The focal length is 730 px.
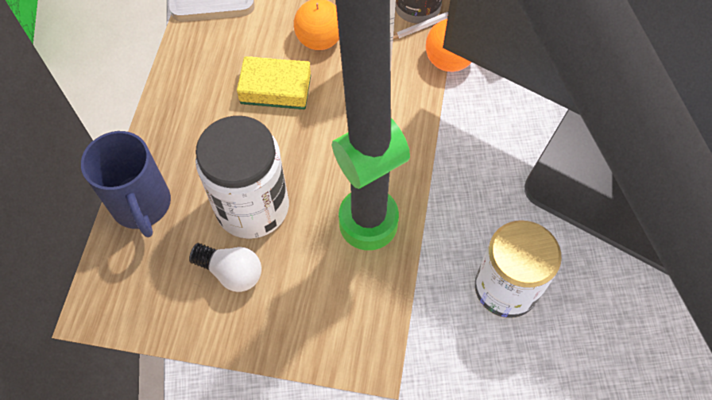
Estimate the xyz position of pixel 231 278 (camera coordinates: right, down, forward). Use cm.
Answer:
(-13.6, 8.6, 80.3)

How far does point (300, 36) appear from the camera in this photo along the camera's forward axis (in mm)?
960

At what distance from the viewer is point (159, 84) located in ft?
3.180

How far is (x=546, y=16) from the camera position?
32.0 centimetres

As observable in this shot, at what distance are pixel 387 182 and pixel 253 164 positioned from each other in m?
0.140

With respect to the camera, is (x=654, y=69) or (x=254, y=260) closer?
(x=654, y=69)

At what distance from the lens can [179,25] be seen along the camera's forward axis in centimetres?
101.3

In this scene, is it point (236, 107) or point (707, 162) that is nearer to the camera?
point (707, 162)

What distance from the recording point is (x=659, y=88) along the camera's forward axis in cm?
31.3

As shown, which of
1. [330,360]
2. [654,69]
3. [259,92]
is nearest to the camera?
[654,69]

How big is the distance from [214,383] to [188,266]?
142mm

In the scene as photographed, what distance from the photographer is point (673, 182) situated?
1.025ft

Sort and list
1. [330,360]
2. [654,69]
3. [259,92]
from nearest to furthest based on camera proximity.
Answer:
[654,69]
[330,360]
[259,92]

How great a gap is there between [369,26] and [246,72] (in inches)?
16.70

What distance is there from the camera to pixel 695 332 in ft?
2.691

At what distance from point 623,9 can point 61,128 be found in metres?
1.172

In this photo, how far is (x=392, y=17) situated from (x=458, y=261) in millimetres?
299

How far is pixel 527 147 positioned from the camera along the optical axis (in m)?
0.927

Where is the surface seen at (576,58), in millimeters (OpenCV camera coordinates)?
(95, -61, 317)

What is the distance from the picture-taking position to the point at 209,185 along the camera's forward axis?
0.765 meters

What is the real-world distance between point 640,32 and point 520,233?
45.3 cm

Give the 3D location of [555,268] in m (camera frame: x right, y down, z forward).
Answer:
(0.200, 0.069, 0.737)

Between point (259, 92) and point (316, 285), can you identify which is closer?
point (316, 285)
